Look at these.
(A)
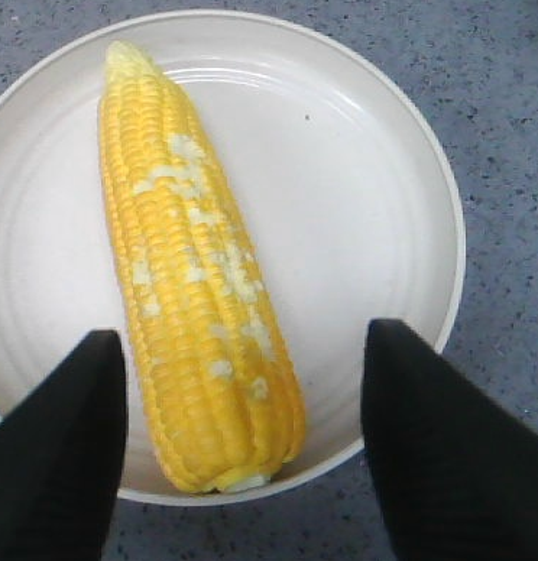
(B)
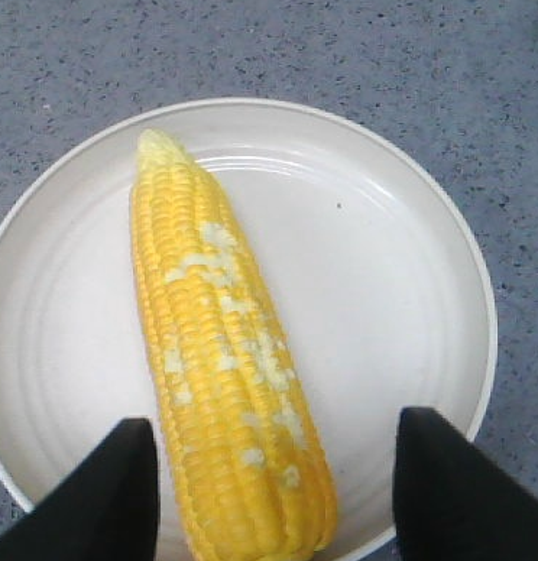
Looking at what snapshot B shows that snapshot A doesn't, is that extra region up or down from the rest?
up
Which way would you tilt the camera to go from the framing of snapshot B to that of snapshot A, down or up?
down
